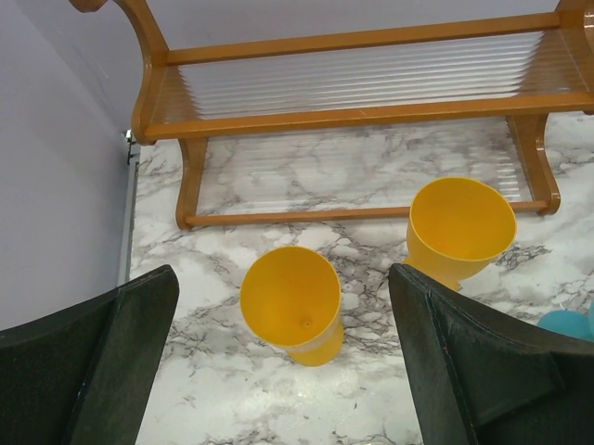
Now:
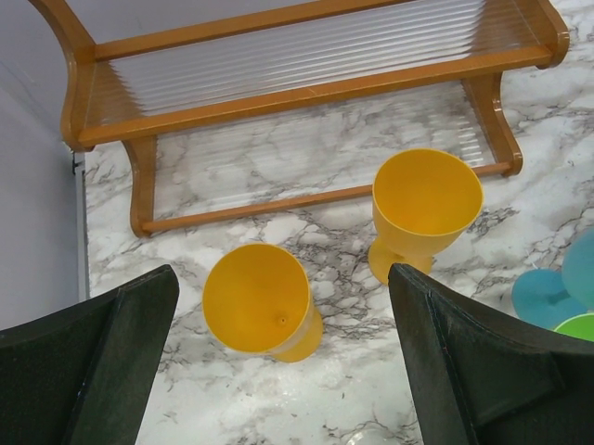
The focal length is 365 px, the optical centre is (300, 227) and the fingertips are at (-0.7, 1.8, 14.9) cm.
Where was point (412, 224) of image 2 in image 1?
[444, 247]
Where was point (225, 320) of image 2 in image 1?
[257, 314]
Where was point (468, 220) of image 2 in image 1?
[499, 250]
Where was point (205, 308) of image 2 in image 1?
[241, 300]
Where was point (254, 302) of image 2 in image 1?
[284, 302]
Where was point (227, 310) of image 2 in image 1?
[260, 305]
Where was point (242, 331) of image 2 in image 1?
[271, 327]
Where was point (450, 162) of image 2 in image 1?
[488, 194]
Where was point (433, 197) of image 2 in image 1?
[467, 225]
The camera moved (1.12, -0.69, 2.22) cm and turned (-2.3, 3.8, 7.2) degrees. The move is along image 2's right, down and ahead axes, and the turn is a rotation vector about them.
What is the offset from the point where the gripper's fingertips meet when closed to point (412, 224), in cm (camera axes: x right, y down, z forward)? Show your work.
Same point in image 1: (444, 247)
Lens distortion: small
With the camera's turn undone = (444, 247) rotated by (2.3, -3.8, -7.2) degrees = (417, 216)
Parallax in y = 216 - 224 = -8 px, too small to triangulate
Depth ≈ 36.7 cm
Right of the camera = (x - centre x) * depth / focal length = (412 - 300) * 36.7 / 365 = 11.3 cm
Down from the camera = (y - centre y) * depth / focal length = (224 - 227) * 36.7 / 365 = -0.3 cm
From the fingertips = (right, down, depth) - fingertips = (11.3, -0.3, 36.7) - (-0.7, 1.8, 14.9) = (12.0, -2.1, 21.8) cm
Is that point where the fingertips would close? no
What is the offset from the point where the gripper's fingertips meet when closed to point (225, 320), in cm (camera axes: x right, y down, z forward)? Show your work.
Same point in image 1: (257, 314)
Lens distortion: small
With the camera's turn undone = (257, 314) rotated by (2.3, -3.8, -7.2) degrees = (243, 306)
Parallax in x = 243 - 225 = 18 px
Pixels from centre = 243 - 300 = -57 px
Depth = (focal length * move right - pixels from centre * move ahead) / parallax = (365 * 1.12 - (-57) * 2.22) / 18 = (408.8 - (-126.54)) / 18 = 535.34 / 18 = 29.7 cm
Right of the camera = (x - centre x) * depth / focal length = (225 - 300) * 29.7 / 365 = -6.1 cm
Down from the camera = (y - centre y) * depth / focal length = (320 - 227) * 29.7 / 365 = 7.6 cm
From the fingertips = (right, down, depth) - fingertips = (-6.1, 7.6, 29.7) - (-0.7, 1.8, 14.9) = (-5.4, 5.8, 14.8) cm
Is that point where the fingertips would close? no
